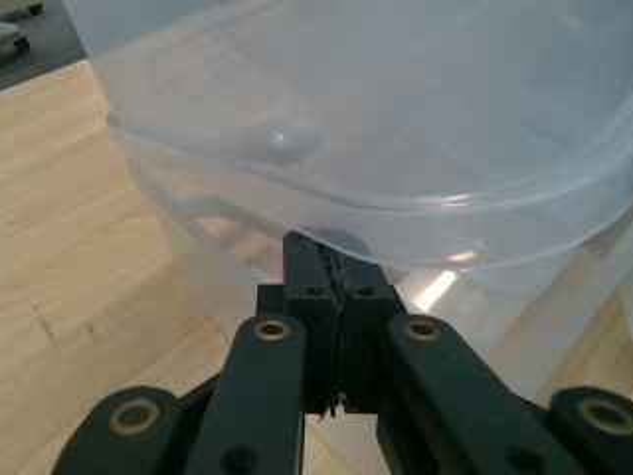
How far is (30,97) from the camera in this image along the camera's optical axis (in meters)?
0.379

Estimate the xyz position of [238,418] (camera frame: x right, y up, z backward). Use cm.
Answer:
(-1.0, -2.3, -5.3)

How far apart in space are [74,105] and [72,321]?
0.232 m

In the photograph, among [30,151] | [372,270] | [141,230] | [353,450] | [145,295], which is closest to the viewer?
[372,270]

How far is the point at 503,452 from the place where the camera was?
5.1 centimetres

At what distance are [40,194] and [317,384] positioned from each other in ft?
1.016

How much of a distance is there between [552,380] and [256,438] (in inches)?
9.24

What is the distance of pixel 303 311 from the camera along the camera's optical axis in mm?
81

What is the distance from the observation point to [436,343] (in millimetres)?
72

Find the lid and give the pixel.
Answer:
(408,109)

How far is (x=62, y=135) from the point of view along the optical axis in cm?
34.7

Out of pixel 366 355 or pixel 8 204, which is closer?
pixel 366 355

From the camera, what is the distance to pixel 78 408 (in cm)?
21.0

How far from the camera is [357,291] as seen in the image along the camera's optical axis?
85 mm

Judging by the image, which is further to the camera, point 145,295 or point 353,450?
point 145,295

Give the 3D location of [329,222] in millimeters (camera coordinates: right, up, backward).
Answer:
(4, 5, -134)

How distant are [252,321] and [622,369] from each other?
0.818 feet

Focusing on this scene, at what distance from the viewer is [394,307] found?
84 mm
